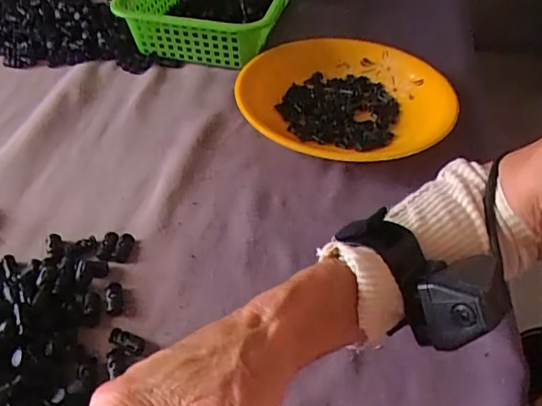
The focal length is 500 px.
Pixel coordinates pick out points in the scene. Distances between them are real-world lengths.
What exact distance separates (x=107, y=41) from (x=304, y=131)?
32.3 centimetres

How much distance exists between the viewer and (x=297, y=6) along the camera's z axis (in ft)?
2.624

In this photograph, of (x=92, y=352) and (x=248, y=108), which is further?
(x=248, y=108)

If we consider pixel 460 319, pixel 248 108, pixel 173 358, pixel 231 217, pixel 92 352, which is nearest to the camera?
pixel 173 358

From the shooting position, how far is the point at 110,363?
1.209 ft

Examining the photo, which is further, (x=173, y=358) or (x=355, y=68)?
(x=355, y=68)

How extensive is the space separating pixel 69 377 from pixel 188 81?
0.418 metres

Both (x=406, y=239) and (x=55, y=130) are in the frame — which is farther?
(x=55, y=130)

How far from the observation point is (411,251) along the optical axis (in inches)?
11.40

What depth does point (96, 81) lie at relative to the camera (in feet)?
2.076

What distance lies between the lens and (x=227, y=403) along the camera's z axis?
18.7cm

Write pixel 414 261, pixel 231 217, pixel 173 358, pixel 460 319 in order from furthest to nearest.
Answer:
pixel 231 217
pixel 414 261
pixel 460 319
pixel 173 358

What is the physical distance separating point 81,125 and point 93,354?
0.304 m

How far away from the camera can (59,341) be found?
36.8 cm

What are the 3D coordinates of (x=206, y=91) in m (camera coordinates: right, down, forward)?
(-0.083, -0.143, 0.632)

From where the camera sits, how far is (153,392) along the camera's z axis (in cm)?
18.9

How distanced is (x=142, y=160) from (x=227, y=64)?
206 millimetres

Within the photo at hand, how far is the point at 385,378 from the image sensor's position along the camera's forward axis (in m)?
0.377

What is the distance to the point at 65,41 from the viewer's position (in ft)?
2.224

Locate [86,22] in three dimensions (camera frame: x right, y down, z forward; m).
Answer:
(-0.263, -0.258, 0.688)

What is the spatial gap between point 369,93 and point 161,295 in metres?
0.372

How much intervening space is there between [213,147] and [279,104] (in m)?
0.108

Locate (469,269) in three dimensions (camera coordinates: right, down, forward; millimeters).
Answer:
(107, 35, 281)
